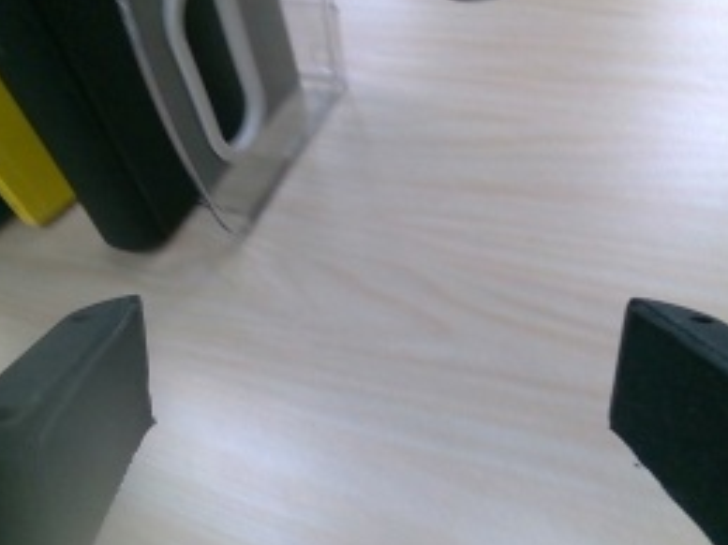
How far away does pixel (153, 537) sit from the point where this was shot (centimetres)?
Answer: 20.2 centimetres
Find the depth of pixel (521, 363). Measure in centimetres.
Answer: 23.2 centimetres
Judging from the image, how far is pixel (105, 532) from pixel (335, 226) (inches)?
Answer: 6.2 inches
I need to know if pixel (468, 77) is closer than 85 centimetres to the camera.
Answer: Yes
